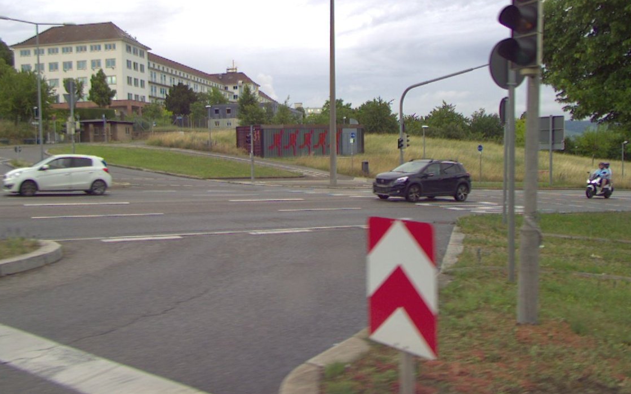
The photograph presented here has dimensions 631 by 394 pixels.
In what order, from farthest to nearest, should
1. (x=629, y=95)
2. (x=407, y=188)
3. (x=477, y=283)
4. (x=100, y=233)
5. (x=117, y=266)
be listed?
(x=407, y=188) > (x=629, y=95) > (x=100, y=233) > (x=117, y=266) > (x=477, y=283)

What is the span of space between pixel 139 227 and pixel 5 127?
59.9 metres

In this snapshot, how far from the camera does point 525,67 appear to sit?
500 centimetres

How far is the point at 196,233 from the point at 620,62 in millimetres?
11796

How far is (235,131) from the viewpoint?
174ft

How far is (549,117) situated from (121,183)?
33347 mm

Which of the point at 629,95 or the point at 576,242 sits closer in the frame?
the point at 576,242

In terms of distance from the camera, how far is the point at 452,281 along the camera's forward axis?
21.6ft

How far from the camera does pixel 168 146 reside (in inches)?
1851

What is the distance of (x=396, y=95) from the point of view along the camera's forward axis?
33.5 metres

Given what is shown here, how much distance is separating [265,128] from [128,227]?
132 feet

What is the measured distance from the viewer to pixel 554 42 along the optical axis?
53.8 feet

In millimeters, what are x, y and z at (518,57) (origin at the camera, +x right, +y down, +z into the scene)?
(1709, -1155, 4958)

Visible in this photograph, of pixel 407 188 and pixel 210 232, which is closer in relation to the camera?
pixel 210 232

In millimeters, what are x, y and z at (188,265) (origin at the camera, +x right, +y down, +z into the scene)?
(-1713, 882, 7293)

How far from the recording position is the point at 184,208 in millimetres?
13703

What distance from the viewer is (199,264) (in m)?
7.44

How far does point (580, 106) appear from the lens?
15.8 metres

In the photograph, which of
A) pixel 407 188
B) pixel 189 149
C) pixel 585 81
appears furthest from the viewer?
pixel 189 149

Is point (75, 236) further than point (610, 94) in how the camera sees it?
No

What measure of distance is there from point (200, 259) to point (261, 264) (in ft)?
3.06

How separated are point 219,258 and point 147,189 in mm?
13973

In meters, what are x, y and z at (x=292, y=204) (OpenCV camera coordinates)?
(-0.73, 0.20, 16.07)
